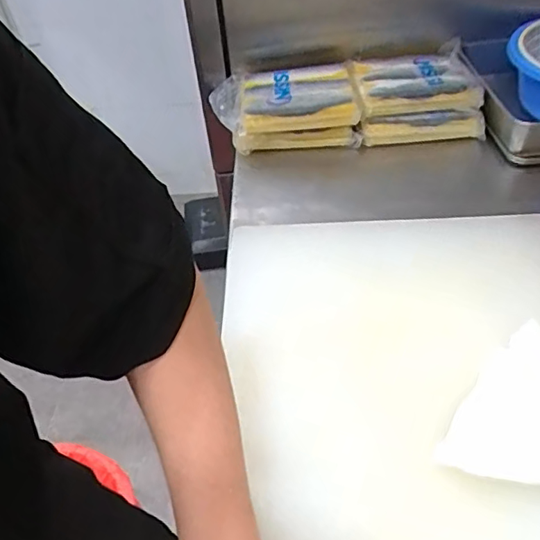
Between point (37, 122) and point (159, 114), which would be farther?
point (159, 114)

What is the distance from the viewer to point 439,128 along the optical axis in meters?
0.855

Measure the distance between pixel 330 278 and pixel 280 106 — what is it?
32.0 cm

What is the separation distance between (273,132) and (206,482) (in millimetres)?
596

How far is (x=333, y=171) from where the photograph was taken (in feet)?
2.895

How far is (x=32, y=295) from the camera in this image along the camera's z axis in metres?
0.253

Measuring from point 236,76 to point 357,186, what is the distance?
27.5 centimetres

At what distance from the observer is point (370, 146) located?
855mm

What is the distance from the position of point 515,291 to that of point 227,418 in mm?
335

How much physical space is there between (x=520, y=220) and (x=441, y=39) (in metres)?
0.535

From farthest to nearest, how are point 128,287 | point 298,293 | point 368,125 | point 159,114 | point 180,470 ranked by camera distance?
point 159,114, point 368,125, point 298,293, point 180,470, point 128,287

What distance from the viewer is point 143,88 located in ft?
3.524

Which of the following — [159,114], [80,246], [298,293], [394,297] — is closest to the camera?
[80,246]

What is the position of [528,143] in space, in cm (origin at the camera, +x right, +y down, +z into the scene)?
(39.4, -19.3, 80.8)

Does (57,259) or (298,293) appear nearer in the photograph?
(57,259)

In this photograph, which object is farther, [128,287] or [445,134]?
[445,134]

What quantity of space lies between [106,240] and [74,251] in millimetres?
23

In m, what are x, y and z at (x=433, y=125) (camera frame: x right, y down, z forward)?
(0.267, -0.235, 0.865)

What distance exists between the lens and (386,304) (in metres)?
0.579

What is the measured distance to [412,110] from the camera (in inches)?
33.40

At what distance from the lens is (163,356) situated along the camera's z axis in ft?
1.116

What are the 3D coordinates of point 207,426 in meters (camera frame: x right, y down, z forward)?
(-0.041, 0.102, 0.347)

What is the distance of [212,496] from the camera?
34.6 cm
